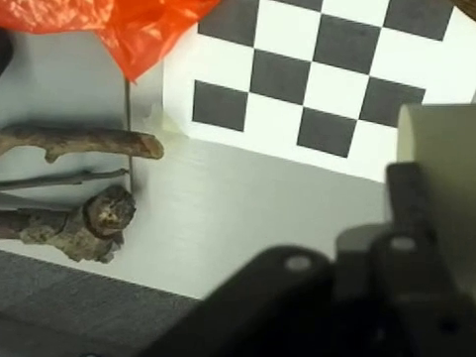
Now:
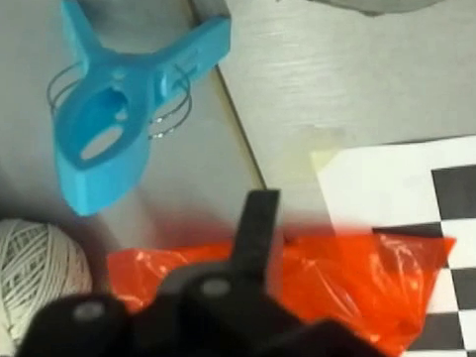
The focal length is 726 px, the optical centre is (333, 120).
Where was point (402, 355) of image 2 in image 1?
[193, 32]
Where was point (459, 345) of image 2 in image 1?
[249, 40]
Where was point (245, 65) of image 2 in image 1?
out of view
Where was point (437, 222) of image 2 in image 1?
out of view
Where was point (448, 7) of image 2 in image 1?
out of view
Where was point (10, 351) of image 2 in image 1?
out of view
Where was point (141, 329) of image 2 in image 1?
on the gripper
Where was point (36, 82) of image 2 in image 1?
out of view
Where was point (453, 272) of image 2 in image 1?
out of view
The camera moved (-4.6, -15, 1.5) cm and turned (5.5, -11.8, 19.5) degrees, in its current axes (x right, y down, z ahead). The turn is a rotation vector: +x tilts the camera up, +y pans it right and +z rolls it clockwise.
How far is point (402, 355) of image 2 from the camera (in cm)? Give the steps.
Same point in image 1: (193, 32)
Lens distortion: small
With the camera's turn undone = (193, 32) rotated by (-5.5, 11.8, -19.5) degrees = (333, 128)
Parallax in y = 128 - 355 = -227 px
Pixels from centre = 128 - 120 = 8 px
Depth = (focal length * move down - pixels from centre * move ahead) / parallax = (726 * (-15) - 8 * 1.5) / (-227) = (-10890 - 12) / (-227) = -10902 / (-227) = 48.0 cm
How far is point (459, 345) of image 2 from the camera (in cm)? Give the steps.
Same point in image 1: (249, 40)
Lens distortion: small
With the camera's turn undone = (249, 40) rotated by (-5.5, 11.8, -19.5) degrees = (386, 116)
Parallax in y = 116 - 345 = -229 px
Pixels from centre = 116 - 120 = -4 px
Depth = (focal length * move down - pixels from centre * move ahead) / parallax = (726 * (-15) - (-4) * 1.5) / (-229) = (-10890 - (-6)) / (-229) = -10884 / (-229) = 47.5 cm
